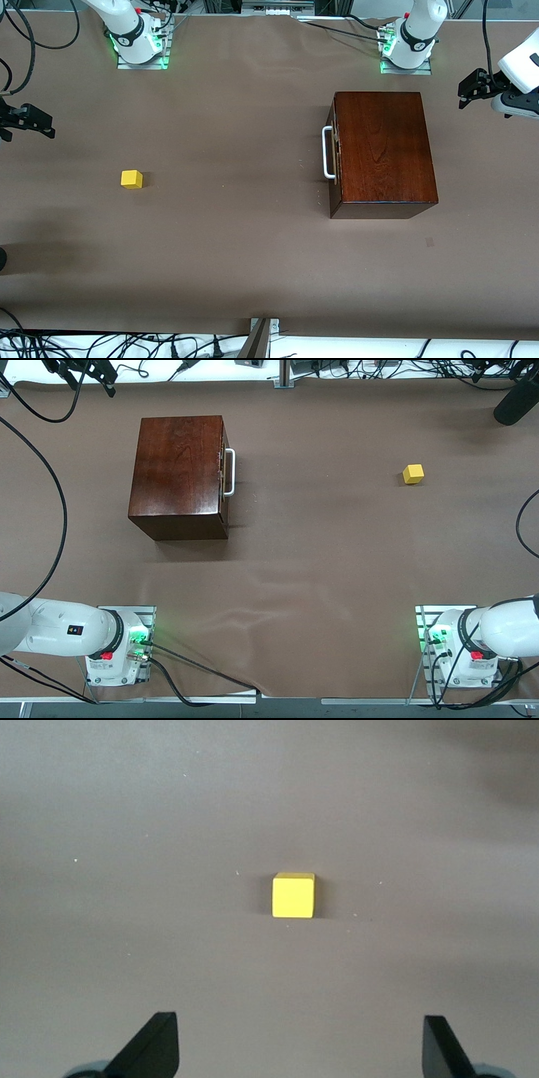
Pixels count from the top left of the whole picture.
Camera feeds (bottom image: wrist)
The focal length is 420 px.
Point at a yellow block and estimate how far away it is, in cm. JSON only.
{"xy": [294, 894], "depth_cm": 51.7}
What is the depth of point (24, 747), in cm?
54.3
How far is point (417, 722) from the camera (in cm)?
52.8
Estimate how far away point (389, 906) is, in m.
0.566
